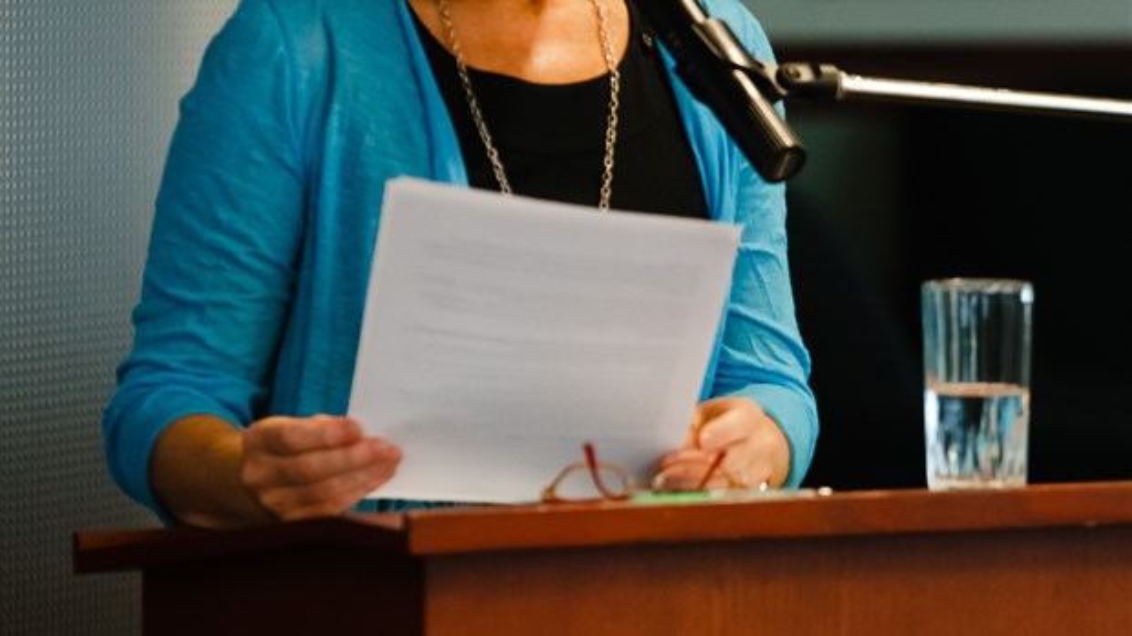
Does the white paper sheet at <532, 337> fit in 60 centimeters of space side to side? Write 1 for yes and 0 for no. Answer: 1
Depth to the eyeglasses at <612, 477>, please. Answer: 201.4 centimeters.
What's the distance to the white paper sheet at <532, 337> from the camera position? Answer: 191.7 centimeters.
